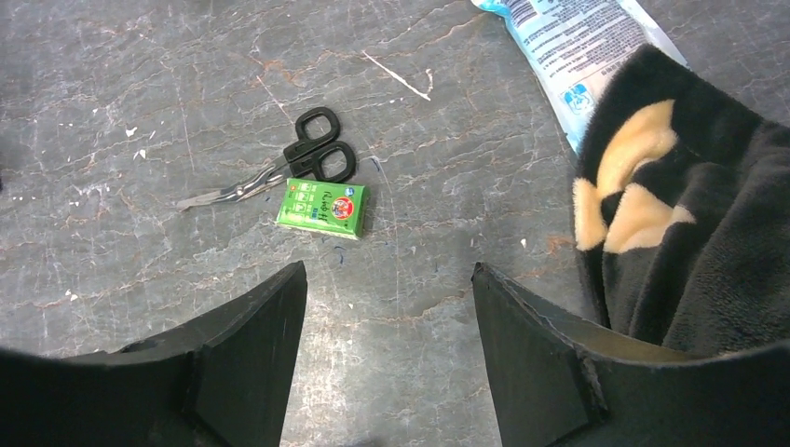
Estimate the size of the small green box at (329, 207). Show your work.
True size ≈ 5.7 cm
Edges: (284, 199), (363, 213)
Size in the image = √((363 - 284)² + (213 - 199)²) = 80 px
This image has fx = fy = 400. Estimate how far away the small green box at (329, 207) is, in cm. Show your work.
Distance = focal length × true size / size in the image = 400 × 5.7 / 80 = 28.5 cm
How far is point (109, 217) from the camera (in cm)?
33.0
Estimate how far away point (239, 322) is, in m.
0.089
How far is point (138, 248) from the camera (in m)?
0.319
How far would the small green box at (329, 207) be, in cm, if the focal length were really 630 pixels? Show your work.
Distance = focal length × true size / size in the image = 630 × 5.7 / 80 = 44.9 cm
